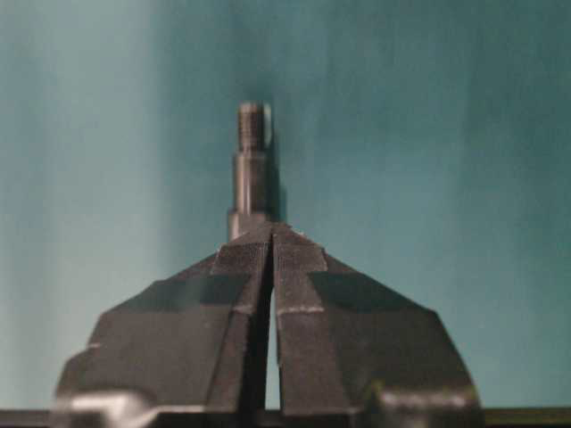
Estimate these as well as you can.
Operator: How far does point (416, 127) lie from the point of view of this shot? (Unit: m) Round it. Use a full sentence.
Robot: Point (416, 127) appears at a camera distance of 0.23 m.
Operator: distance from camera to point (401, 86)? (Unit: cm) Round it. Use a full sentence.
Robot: Looking through the camera, point (401, 86) is about 22 cm away.
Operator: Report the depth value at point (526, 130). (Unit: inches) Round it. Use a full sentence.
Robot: The estimated depth of point (526, 130) from the camera is 9 in.
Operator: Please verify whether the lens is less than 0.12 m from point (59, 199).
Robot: nope
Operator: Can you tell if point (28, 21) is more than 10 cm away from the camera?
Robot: yep
